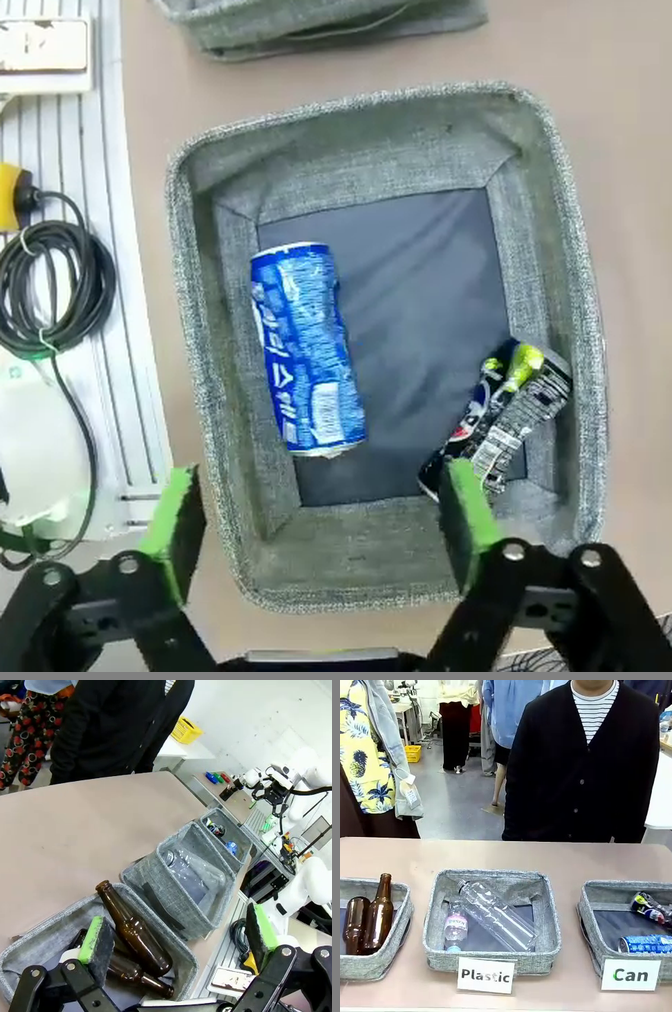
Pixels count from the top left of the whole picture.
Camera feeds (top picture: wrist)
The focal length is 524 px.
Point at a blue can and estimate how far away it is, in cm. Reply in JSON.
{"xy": [305, 349], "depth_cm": 31.2}
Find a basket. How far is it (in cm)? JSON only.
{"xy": [190, 307], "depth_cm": 28.8}
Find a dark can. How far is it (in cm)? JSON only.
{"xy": [509, 415], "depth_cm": 29.2}
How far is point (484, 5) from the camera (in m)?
0.33
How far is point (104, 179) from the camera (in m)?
0.53
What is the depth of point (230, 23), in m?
0.29
